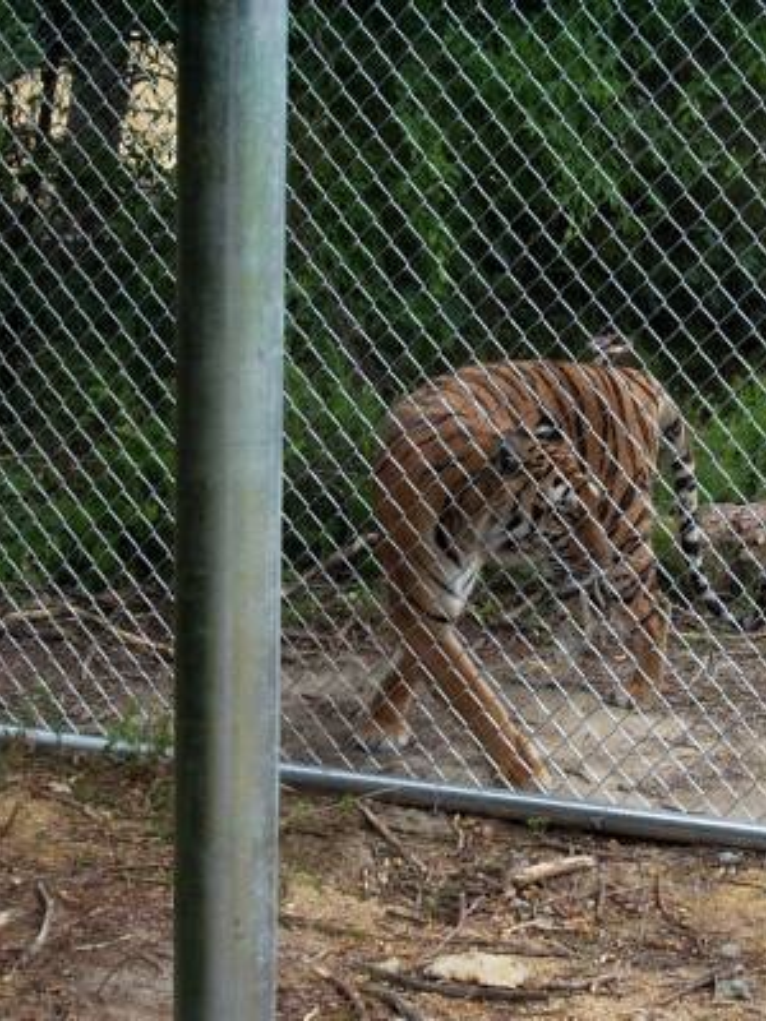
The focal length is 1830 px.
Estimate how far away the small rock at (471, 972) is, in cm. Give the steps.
Edge pixels: (428, 963), (532, 975)
Physical size: about 20.7 cm
Apparent size = sqrt((532 - 428)^2 + (975 - 963)^2) = 105 px
Depth = focal length * physical size / apparent size = 1830 * 20.7 / 105 = 360.8 cm
